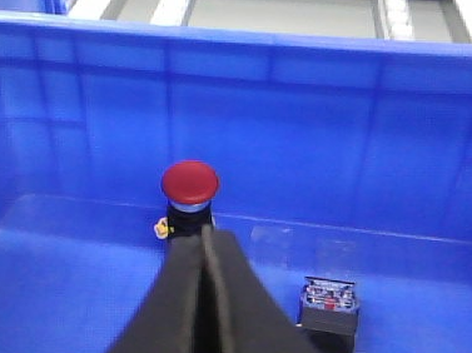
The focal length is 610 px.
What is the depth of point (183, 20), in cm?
78.9
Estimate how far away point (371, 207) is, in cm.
44.3
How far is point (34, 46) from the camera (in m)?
0.411
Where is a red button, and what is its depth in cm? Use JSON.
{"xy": [190, 182], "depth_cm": 39.7}
